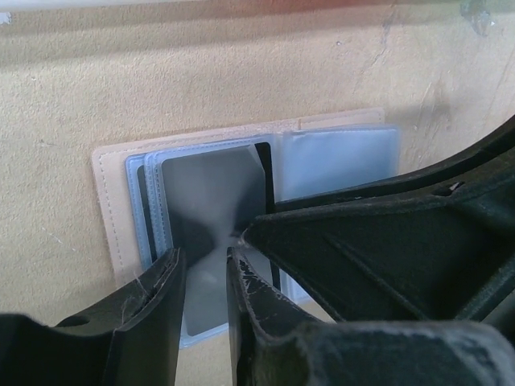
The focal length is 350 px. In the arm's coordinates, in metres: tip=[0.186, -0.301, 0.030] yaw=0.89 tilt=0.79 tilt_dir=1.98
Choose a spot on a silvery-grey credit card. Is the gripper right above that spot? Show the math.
Silvery-grey credit card: at (211, 188)
Where the gripper would land: (193, 246)
Gap right in the image ~ 0.008 m
Gap up in the image ~ 0.027 m
Image right, in the arm's axes = (cos(yaw), sin(yaw)) = (cos(0.89), sin(0.89)) = (0.629, 0.777)
Image up, in the arm's axes = (-sin(yaw), cos(yaw)) = (-0.777, 0.629)
Move = gap right * image right + gap up * image up = 0.008 * (0.629, 0.777) + 0.027 * (-0.777, 0.629) = (-0.016, 0.023) m
Goal = tip + move = (0.186, -0.301) + (-0.016, 0.023) = (0.170, -0.278) m
Distance to move = sqrt((-0.016)**2 + 0.023**2) = 0.028 m
Lined up (within 0.02 m)? 0.028 >= 0.02, so no
